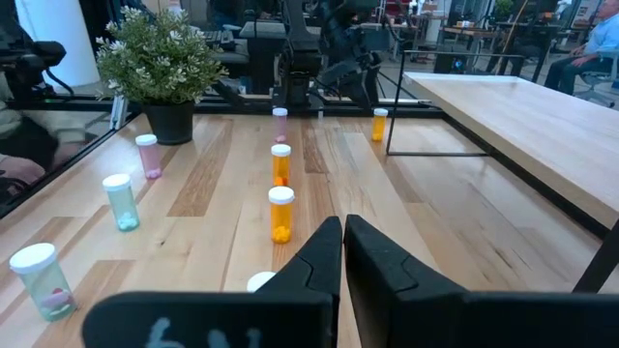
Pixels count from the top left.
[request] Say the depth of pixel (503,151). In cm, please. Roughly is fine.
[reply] 26 cm
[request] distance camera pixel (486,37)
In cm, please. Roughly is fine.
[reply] 351 cm
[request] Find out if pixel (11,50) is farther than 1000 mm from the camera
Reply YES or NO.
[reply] NO
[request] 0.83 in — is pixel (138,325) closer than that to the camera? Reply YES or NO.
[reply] NO
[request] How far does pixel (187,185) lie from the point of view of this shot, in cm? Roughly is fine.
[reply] 45 cm
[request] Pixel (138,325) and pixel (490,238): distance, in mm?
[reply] 418 mm
